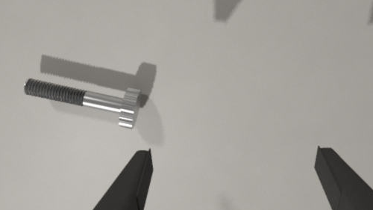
horizontal and vertical TCP correction for the bolt: 0.10 meters left, 0.01 meters up
remaining gripper advance to the bolt: 0.06 meters
